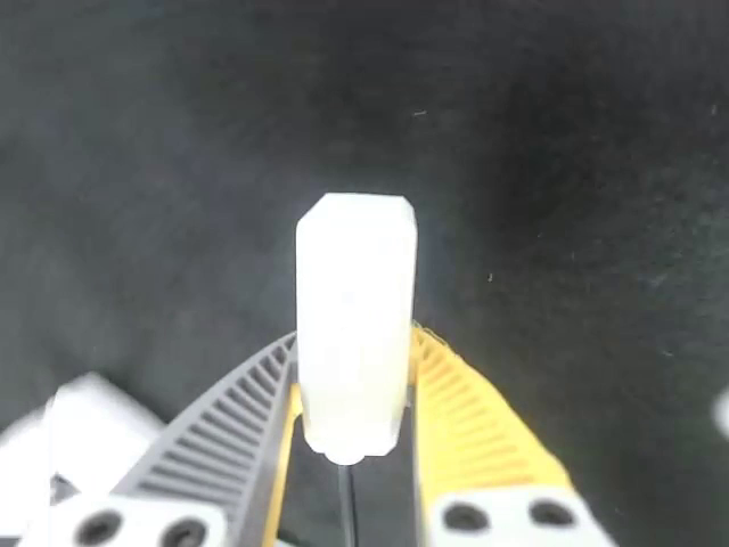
What's the camera's distance to the spot at pixel 603,367? Tell me briefly. About 7.3 inches from the camera.
Could you check which is nearer to the camera, the spot at pixel 93,336 or the white connector block seen at 354,308? Tell me briefly. Going with the white connector block seen at 354,308.
Can you measure the white connector block seen at 354,308 to the spot at pixel 242,457? Tell me briefly. Approximately 1.3 inches.
Estimate the camera's range to the spot at pixel 326,262. Tell me briefly. Estimated at 3.9 inches.
what's the real distance the spot at pixel 603,367 to the spot at pixel 326,262
Tell me briefly. Close to 5.2 inches.
The spot at pixel 714,425 is how far from the camera? Tell me briefly. 7.2 inches or so.
